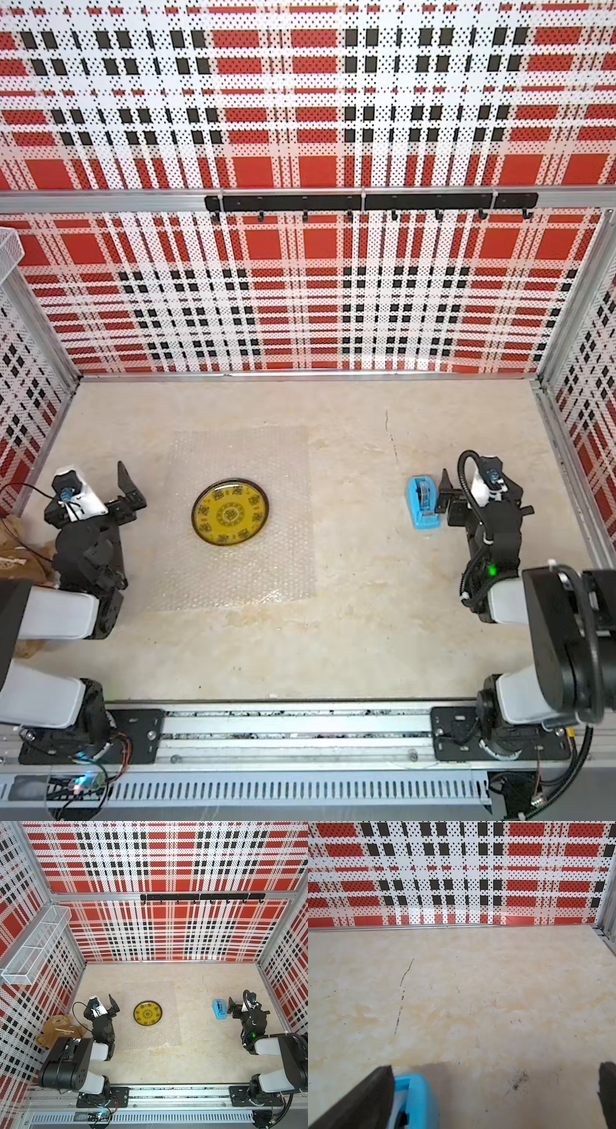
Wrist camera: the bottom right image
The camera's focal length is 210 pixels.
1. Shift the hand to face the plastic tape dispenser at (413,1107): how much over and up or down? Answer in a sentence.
Aiming the tool tip at the plastic tape dispenser at (413,1107) without moving forward requires 59 mm to the left and 76 mm down.
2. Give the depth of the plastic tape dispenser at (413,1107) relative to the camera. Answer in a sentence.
From where the picture was taken, the plastic tape dispenser at (413,1107) is about 161 mm away.
